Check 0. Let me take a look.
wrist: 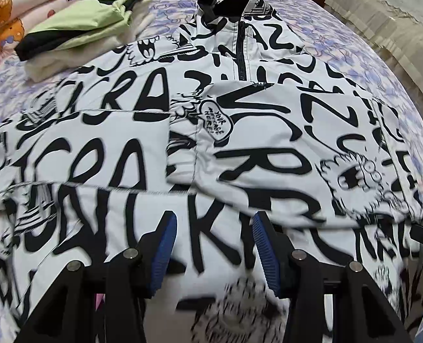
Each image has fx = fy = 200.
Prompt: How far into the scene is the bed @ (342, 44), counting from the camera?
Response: Approximately 41.1 centimetres.

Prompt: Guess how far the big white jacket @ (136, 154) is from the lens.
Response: Approximately 20.1 centimetres.

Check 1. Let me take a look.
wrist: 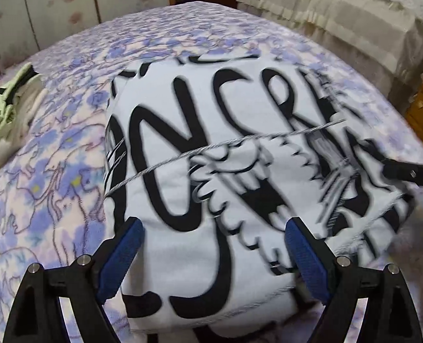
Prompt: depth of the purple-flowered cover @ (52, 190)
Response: Approximately 19.6 centimetres.

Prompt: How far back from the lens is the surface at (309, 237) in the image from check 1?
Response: Approximately 8.7 centimetres.

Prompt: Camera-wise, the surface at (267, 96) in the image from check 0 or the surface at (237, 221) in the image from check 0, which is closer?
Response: The surface at (237, 221) in the image from check 0.

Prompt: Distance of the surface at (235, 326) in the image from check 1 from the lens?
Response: Approximately 8.6 centimetres.

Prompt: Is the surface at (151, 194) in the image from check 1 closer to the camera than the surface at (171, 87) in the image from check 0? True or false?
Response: True.

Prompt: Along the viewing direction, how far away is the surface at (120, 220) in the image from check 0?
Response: Approximately 16.3 centimetres.

